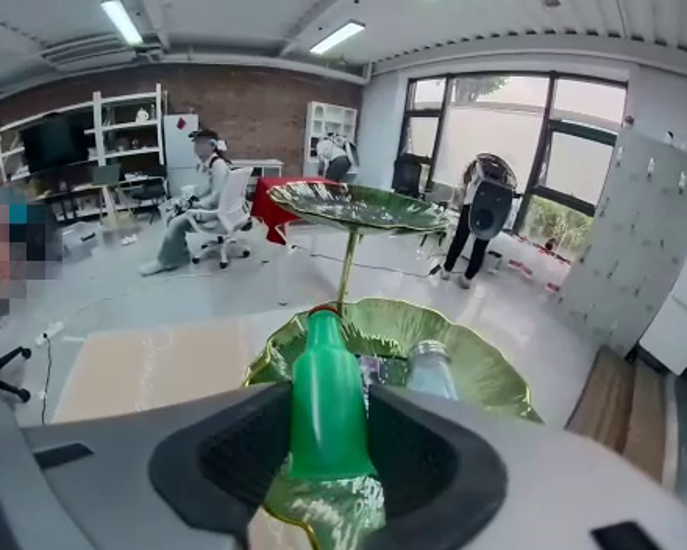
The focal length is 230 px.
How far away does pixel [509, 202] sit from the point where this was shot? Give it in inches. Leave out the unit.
61.8

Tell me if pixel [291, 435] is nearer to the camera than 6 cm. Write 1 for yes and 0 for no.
0

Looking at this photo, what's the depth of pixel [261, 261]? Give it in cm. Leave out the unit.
221.5

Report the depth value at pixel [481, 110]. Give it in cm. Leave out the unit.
277.4

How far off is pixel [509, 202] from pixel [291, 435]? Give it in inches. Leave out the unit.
81.3

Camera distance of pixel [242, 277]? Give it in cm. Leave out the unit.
194.4

